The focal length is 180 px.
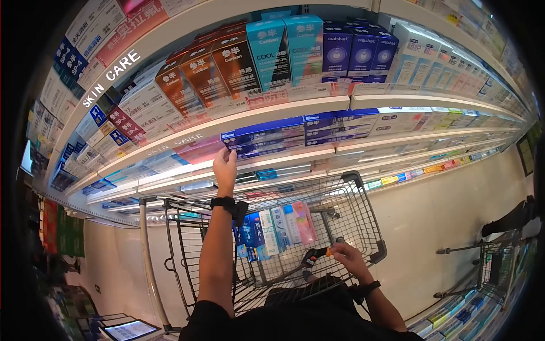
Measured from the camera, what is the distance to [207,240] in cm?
34.5

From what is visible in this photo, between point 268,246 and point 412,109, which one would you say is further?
point 268,246

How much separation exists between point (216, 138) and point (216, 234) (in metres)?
0.295

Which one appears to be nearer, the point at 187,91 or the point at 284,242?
the point at 187,91

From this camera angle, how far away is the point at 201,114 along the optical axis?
1.117 ft

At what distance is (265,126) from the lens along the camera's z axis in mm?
429

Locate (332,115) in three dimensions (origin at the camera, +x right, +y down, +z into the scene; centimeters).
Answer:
(13.5, -15.9, 42.3)

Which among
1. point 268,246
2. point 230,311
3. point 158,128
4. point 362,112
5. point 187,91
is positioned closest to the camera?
point 230,311

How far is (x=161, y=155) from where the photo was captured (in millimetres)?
531

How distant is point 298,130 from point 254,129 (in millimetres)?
117

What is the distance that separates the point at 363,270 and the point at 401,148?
0.616 metres

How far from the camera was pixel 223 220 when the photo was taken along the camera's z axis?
14.82 inches

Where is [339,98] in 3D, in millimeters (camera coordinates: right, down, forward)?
(129, -171, 341)

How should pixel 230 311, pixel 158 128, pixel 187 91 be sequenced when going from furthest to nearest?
1. pixel 158 128
2. pixel 187 91
3. pixel 230 311

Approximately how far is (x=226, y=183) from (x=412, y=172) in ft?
4.539

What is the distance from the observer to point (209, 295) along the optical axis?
24.1cm

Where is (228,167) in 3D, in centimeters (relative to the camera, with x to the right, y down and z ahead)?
(-13.4, -2.4, 43.5)

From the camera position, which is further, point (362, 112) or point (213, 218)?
point (362, 112)

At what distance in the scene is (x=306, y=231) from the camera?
29.30 inches

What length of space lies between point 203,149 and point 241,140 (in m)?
0.174

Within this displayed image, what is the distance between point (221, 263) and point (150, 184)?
0.527 meters

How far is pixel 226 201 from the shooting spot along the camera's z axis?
41.4 cm

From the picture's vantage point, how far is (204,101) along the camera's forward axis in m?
0.312
